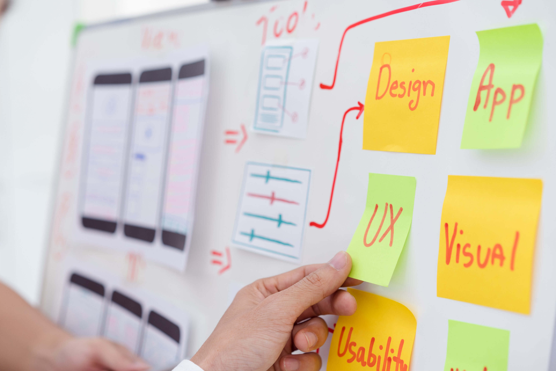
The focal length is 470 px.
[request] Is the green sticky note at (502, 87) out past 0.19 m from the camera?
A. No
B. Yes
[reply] B
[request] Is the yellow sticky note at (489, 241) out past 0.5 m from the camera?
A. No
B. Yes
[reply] A
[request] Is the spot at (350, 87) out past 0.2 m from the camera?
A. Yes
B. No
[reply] A
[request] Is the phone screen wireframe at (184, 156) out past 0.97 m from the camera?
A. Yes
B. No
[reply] B
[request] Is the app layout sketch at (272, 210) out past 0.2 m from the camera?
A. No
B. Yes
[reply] B
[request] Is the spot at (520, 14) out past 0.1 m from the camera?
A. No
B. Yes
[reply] B
